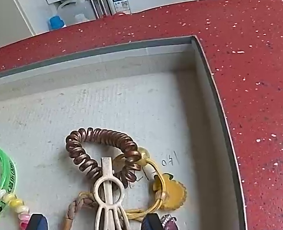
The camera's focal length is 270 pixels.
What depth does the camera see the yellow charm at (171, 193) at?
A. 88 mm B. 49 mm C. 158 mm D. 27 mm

C.

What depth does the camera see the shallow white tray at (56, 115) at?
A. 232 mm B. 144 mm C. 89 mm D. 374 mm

A.

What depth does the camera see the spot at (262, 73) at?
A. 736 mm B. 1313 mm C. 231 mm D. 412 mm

C.

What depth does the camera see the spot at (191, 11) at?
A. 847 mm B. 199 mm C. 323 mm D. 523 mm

C.

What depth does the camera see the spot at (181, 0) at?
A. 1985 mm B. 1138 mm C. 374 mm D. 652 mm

B.

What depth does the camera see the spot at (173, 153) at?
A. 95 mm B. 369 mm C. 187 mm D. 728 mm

C.

